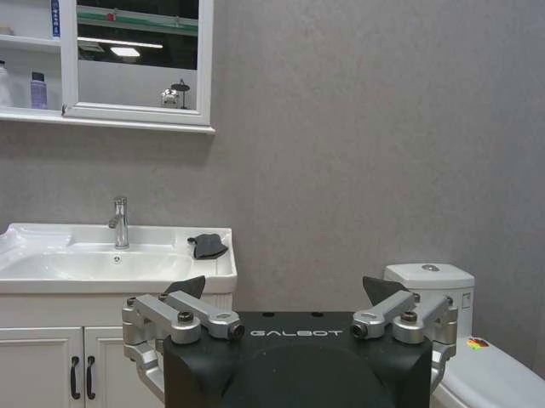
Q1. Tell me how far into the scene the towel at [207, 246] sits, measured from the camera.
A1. About 116.7 cm.

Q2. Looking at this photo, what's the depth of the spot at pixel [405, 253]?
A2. About 149.1 cm.

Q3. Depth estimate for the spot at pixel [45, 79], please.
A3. About 111.9 cm.

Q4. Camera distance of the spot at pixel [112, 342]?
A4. About 87.4 cm.

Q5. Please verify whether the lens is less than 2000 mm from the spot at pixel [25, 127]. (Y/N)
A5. Y.

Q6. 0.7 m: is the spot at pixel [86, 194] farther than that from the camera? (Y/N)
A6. Y.

